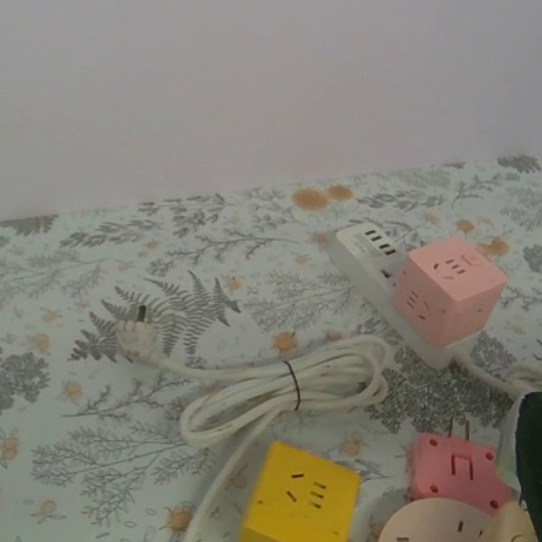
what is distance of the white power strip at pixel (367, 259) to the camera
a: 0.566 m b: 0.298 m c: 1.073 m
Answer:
a
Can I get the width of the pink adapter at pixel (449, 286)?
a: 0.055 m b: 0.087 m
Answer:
b
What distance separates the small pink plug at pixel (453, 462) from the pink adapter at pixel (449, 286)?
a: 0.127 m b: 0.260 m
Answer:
a
